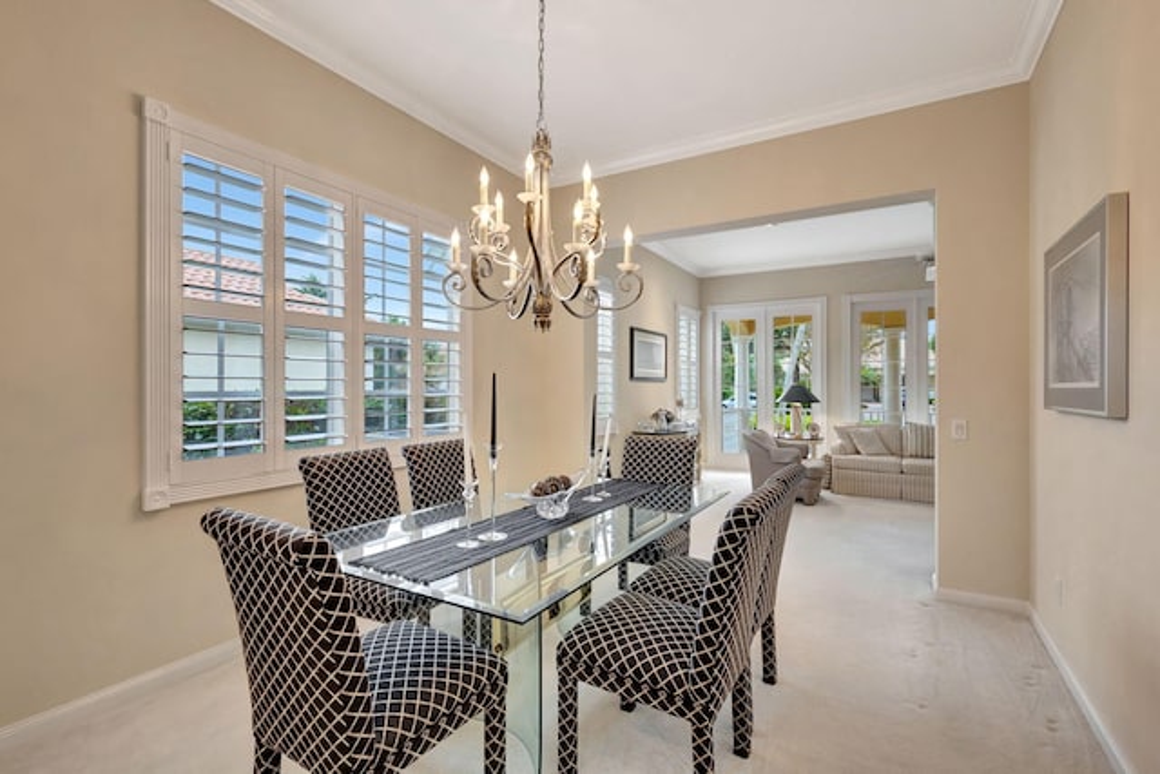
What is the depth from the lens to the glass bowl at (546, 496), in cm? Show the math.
Opposite edges: (514, 500), (582, 471)
True size across the view ≈ 30.0 cm
Apparent size = √((582 − 514)² + (500 − 471)²) = 74 px
Focal length ≈ 540 px
Depth = focal length × true size ÷ apparent size = 540 × 30.0 ÷ 74 = 218.9 cm
